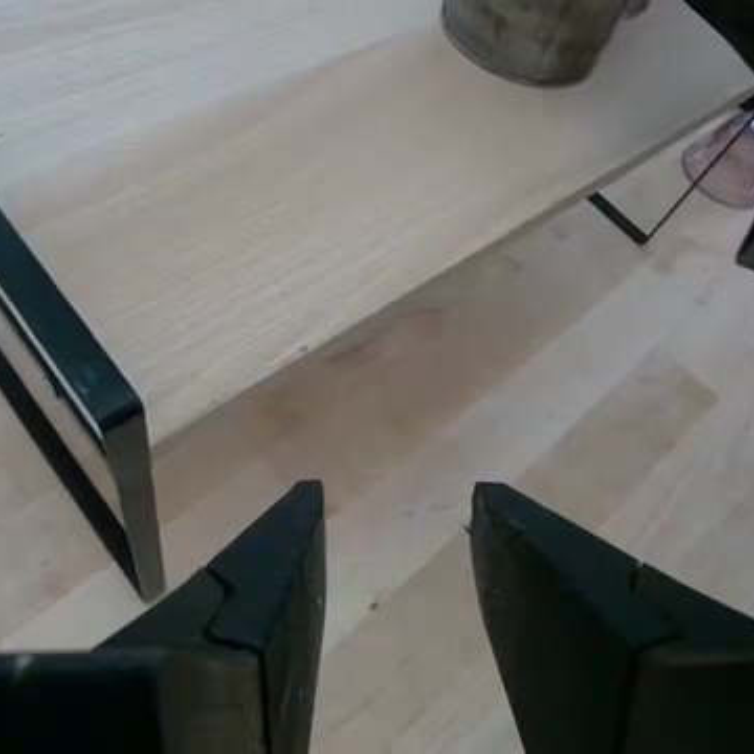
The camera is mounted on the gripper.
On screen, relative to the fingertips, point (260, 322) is higher.
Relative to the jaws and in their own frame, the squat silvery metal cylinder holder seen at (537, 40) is 8.0 centimetres right, 9.7 centimetres up and 23.4 centimetres forward.
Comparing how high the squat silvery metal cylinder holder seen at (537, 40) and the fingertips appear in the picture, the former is higher.
